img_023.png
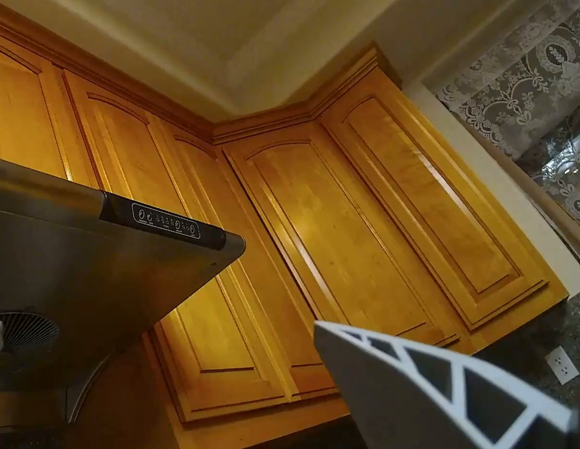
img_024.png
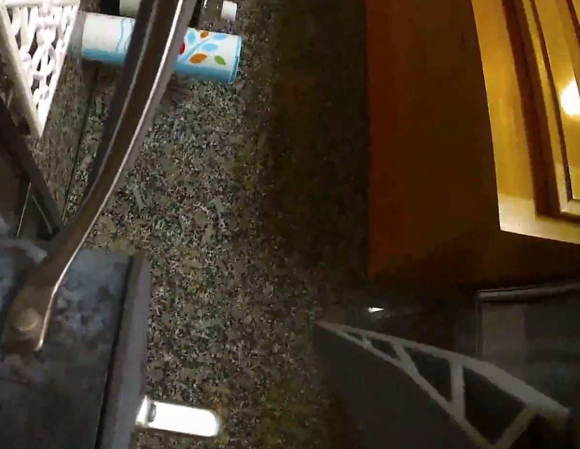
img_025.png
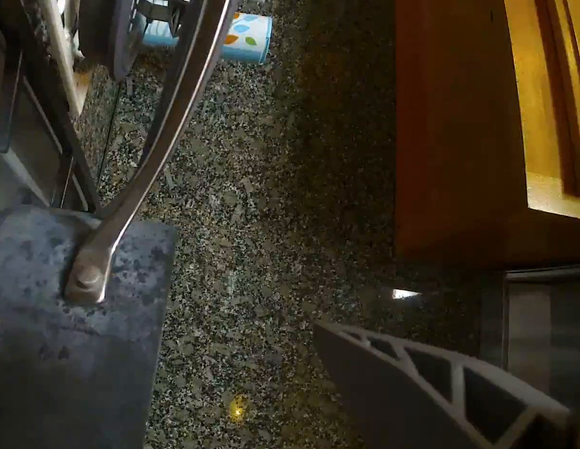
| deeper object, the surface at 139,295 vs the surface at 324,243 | the surface at 324,243 |
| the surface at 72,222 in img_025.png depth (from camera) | 0.2 meters |
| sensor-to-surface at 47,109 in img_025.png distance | 0.3 meters |
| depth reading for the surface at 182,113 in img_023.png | 1.5 meters |
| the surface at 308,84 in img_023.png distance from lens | 1.8 meters |
